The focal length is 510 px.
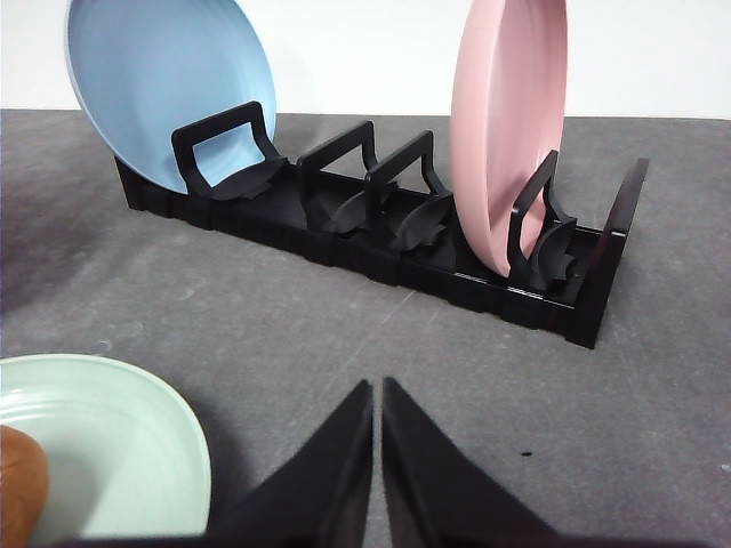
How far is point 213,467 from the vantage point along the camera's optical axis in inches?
9.60

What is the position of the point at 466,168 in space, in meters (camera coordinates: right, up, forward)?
(0.047, 0.053, 0.265)

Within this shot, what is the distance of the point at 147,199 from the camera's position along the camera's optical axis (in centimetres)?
45.3

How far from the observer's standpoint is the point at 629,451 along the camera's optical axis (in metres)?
0.250

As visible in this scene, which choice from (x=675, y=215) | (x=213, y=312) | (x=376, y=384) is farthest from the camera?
(x=675, y=215)

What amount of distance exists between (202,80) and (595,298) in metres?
0.384

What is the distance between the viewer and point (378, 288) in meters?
0.364

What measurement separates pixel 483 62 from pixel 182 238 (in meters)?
0.282

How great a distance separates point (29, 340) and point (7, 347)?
0.012m

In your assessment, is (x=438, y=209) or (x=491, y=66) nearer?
(x=491, y=66)

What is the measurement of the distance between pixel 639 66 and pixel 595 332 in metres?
0.488

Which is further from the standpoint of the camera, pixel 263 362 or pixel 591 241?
pixel 591 241

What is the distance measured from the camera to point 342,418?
103mm

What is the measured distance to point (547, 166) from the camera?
359 millimetres

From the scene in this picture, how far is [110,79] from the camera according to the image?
39.9 cm

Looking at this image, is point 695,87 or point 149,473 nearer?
point 149,473

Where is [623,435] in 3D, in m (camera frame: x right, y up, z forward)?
(0.123, -0.081, 0.258)

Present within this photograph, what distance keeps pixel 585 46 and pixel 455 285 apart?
0.459m

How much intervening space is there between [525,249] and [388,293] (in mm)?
105

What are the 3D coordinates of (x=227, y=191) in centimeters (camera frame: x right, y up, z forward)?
(-12.8, 7.1, 44.9)

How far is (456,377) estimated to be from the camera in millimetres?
292

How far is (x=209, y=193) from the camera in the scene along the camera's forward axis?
0.430 meters

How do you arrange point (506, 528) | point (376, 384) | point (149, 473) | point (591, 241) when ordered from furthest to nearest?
1. point (591, 241)
2. point (376, 384)
3. point (149, 473)
4. point (506, 528)
